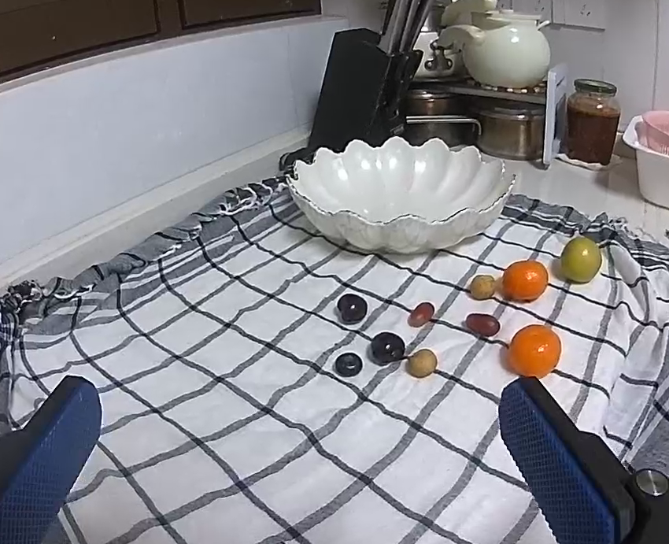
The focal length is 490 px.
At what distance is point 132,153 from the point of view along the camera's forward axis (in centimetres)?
57.9

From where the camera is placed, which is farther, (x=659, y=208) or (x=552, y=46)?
(x=552, y=46)

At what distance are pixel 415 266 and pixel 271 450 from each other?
277 mm

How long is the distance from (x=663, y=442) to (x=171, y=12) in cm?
82.9

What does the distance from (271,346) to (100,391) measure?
16.0 cm

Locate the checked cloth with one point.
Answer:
(274, 462)

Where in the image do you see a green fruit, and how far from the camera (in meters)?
(579, 259), 0.459 meters

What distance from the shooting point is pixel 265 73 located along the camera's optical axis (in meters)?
0.732

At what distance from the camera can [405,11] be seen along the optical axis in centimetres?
61.0

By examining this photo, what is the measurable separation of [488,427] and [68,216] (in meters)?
0.512

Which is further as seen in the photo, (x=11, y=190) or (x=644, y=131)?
(x=644, y=131)

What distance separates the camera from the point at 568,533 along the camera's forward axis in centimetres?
7.2

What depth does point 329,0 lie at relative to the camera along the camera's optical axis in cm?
87.2

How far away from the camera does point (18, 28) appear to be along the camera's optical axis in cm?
44.5

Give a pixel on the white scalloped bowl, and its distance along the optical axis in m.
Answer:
(400, 200), 0.664 m

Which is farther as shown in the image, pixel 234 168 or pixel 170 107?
pixel 234 168

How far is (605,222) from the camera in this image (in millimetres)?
549

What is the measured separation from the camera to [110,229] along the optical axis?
1.854 ft

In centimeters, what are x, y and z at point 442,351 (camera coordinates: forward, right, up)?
(40.9, 9.4, -6.9)

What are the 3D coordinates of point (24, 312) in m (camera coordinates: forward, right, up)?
(0.450, -0.337, -0.050)
